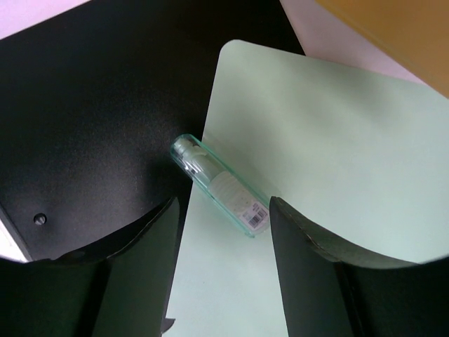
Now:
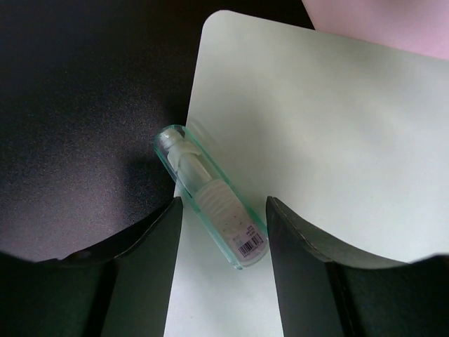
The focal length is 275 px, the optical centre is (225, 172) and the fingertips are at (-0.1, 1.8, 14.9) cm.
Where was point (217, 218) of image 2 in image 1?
[228, 201]
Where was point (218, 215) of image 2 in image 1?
[228, 198]
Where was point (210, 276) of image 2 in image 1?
[222, 245]
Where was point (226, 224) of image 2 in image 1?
[236, 204]
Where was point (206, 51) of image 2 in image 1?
[221, 74]
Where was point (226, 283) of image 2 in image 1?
[237, 251]
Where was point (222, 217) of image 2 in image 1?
[231, 200]
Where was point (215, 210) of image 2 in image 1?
[225, 195]
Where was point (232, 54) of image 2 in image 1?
[241, 75]
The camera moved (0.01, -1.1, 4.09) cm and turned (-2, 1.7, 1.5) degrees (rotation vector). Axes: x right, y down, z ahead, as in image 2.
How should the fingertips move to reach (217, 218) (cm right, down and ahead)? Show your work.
Match in image 1: (228, 201)
Lens distortion: small
Corrected for the turn = (228, 201) rotated by (2, -1.7, -1.5) degrees = (220, 191)
Disparity in y = 191 - 218 = -27 px
Pixels from centre = 191 - 172 = 19 px
Depth = (focal length * move down - pixels from centre * move ahead) / disparity = (275 * (-1.1) - 19 * 4.09) / (-27) = (-302.5 - 77.71) / (-27) = -380.21 / (-27) = 14.1 cm
Right of the camera = (x - centre x) * depth / focal length = (217 - 225) * 14.1 / 275 = -0.4 cm
Down from the camera = (y - centre y) * depth / focal length = (218 - 172) * 14.1 / 275 = 2.4 cm
From the fingertips = (right, down, depth) - fingertips = (-0.4, 2.4, 14.1) - (-0.1, 1.8, 14.9) = (-0.3, 0.6, -0.8) cm
Is that point where the fingertips would close? yes
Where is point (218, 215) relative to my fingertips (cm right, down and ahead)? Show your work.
Match in image 1: (228, 198)
Lens distortion: small
Corrected for the turn = (228, 198) rotated by (2, -1.7, -1.5) degrees = (220, 188)
Disparity in y = 188 - 215 = -27 px
Pixels from centre = 188 - 172 = 16 px
Depth = (focal length * move down - pixels from centre * move ahead) / disparity = (275 * (-1.1) - 16 * 4.09) / (-27) = (-302.5 - 65.44) / (-27) = -367.94 / (-27) = 13.6 cm
Right of the camera = (x - centre x) * depth / focal length = (218 - 225) * 13.6 / 275 = -0.3 cm
Down from the camera = (y - centre y) * depth / focal length = (215 - 172) * 13.6 / 275 = 2.1 cm
From the fingertips = (right, down, depth) - fingertips = (-0.3, 2.1, 13.6) - (-0.1, 1.8, 14.9) = (-0.2, 0.3, -1.3) cm
Is that point where the fingertips would close? yes
